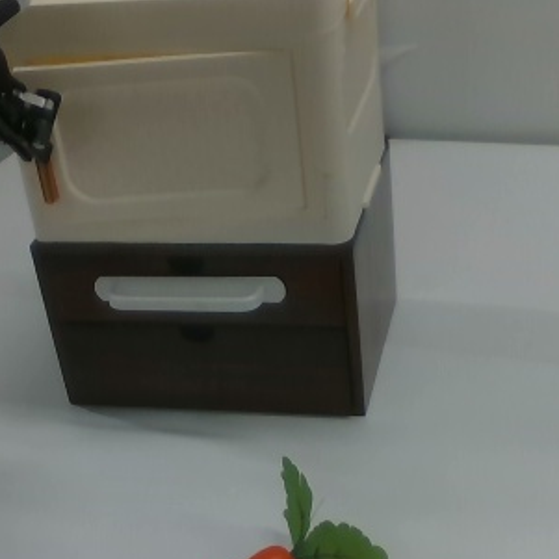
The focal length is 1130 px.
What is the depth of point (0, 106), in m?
0.975
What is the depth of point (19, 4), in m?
0.888
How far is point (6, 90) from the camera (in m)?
0.953
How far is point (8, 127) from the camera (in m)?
0.998
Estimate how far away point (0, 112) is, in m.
0.981
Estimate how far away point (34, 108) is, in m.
0.979
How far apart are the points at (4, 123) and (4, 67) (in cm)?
5.9
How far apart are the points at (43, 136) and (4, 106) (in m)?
0.050
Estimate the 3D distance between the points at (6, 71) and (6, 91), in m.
0.017
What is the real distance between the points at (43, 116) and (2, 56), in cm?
5.9
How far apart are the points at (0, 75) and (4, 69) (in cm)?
0.9
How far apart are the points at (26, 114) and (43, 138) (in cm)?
2.7
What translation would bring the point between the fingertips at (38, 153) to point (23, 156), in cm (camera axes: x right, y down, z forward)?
-1.2, 0.5, -1.0
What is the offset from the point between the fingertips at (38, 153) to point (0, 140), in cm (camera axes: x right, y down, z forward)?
-2.8, -0.4, -3.9
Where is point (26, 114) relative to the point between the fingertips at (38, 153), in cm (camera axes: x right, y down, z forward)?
0.0, -2.3, -6.2
